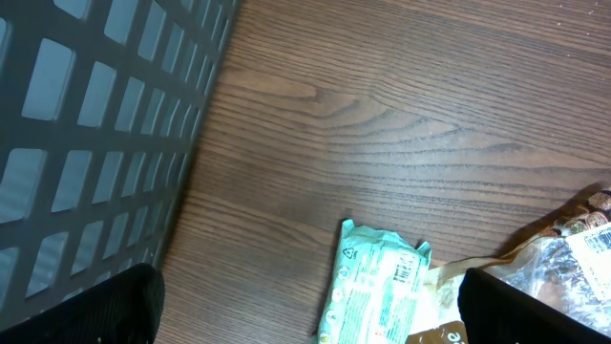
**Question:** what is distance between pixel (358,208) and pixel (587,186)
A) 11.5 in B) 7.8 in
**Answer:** B

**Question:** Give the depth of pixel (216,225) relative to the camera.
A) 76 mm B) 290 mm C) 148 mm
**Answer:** B

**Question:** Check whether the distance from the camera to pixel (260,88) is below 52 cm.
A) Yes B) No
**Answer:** A

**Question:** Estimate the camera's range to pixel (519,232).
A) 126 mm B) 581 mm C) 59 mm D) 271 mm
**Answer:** D

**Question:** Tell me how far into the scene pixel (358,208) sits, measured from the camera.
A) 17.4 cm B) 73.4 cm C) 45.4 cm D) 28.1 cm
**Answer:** D

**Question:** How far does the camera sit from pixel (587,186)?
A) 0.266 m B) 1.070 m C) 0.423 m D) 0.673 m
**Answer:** A

